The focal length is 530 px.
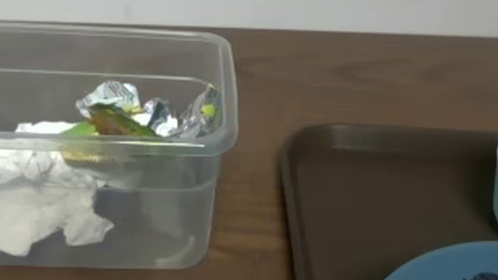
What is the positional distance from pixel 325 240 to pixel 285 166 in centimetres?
6.7

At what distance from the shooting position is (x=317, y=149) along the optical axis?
423 millimetres

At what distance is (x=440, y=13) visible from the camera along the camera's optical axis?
2.050 feet

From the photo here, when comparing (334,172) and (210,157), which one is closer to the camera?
(210,157)

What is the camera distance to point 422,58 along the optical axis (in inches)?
22.98

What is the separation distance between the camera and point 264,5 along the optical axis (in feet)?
1.957

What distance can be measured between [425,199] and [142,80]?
0.217 meters

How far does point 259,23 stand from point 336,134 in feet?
0.753

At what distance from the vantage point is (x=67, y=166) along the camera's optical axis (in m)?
0.253

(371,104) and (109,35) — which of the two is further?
(371,104)

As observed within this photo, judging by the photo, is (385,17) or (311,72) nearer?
(311,72)

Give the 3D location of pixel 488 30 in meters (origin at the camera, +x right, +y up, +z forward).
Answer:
(0.283, 0.131, 0.644)

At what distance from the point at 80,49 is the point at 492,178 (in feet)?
1.041

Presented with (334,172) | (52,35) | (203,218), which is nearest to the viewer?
(203,218)

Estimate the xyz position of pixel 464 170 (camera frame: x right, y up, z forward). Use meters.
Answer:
(0.165, -0.023, 0.423)

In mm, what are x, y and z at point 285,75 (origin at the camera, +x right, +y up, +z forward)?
(35, 64, 525)

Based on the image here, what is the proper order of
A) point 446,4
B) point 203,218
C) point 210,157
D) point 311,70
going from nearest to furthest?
point 210,157
point 203,218
point 311,70
point 446,4

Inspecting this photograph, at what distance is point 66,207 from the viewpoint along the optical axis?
276 millimetres

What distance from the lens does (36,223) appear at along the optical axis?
0.931 feet

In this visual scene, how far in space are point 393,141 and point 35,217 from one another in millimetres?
279

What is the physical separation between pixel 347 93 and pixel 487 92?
14.2 centimetres

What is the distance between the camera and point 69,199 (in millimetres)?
272

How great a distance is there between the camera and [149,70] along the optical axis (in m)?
0.359
